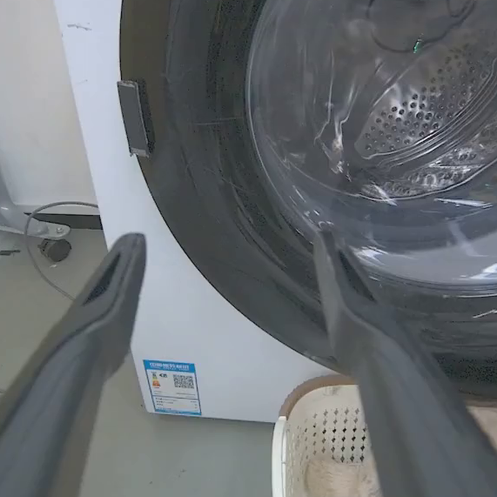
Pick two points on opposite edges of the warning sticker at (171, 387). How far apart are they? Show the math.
Actual size ≈ 6.8 cm
Edges: (149, 386), (197, 389)
Apparent size = √((197 − 149)² + (389 − 386)²) = 48 px
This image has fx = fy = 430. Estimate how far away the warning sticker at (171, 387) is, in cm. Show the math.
Depth = focal length × actual size ÷ apparent size = 430 × 6.8 ÷ 48 = 60.9 cm
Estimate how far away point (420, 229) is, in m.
0.43
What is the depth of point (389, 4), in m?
0.35
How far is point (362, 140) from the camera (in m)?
0.42
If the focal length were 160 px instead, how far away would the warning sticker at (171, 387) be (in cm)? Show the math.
Depth = focal length × actual size ÷ apparent size = 160 × 6.8 ÷ 48 = 22.7 cm
